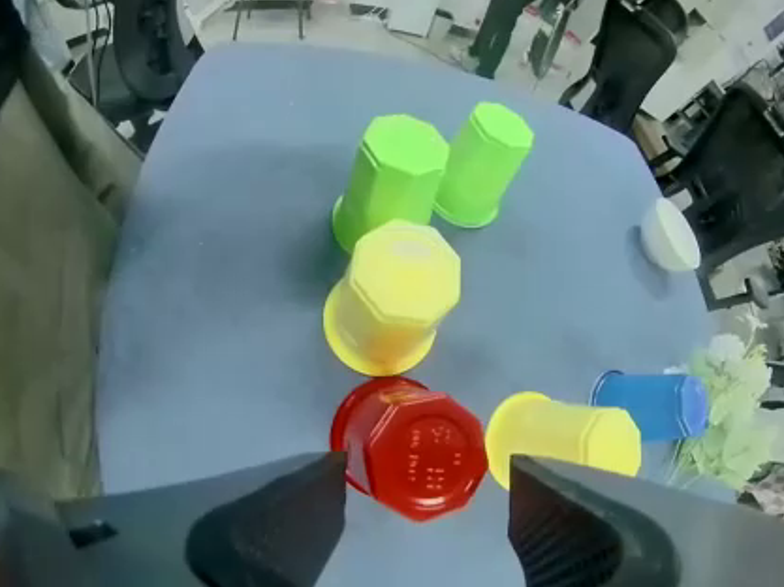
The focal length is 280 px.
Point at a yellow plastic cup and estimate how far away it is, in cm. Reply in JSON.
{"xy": [382, 317], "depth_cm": 10.8}
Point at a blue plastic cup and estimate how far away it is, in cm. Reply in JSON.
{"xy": [670, 409], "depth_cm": 16.3}
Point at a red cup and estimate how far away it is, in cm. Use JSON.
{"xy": [416, 446], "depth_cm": 10.7}
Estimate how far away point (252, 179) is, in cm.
18.4
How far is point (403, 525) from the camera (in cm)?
15.4
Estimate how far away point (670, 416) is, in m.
0.162
